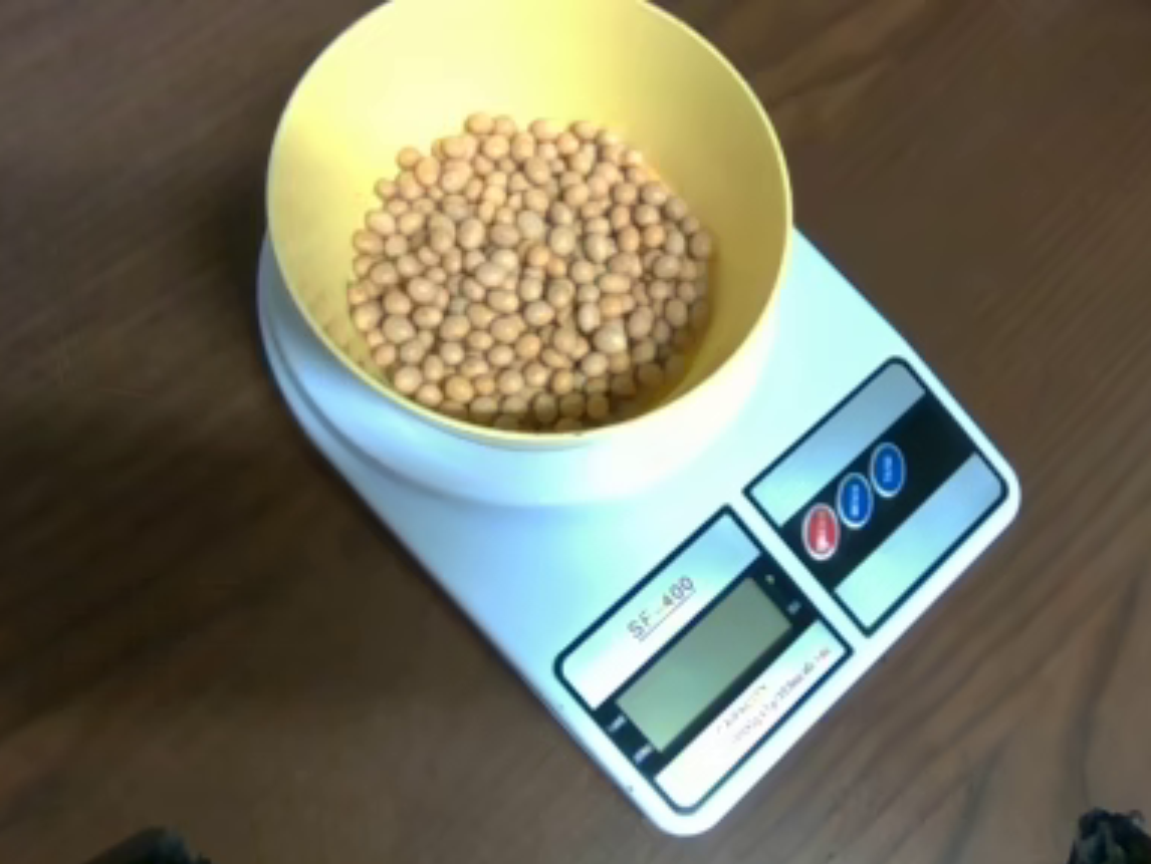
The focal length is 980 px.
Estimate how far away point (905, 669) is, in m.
0.29
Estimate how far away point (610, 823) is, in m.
0.27
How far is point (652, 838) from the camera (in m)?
0.27
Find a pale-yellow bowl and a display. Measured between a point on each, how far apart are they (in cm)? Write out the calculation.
Pale-yellow bowl: pixel (598, 61), depth ≈ 25.3 cm
Display: pixel (706, 660), depth ≈ 26.8 cm
Gap across the image ≈ 16.0 cm
Depth gap = 26.8 − 25.3 = 1.5 cm
Total distance = √(gap across the image² + depth gap²) = √(16.0² + 1.5²) = 16.1 cm
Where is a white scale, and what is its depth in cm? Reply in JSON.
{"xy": [700, 582], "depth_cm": 27.1}
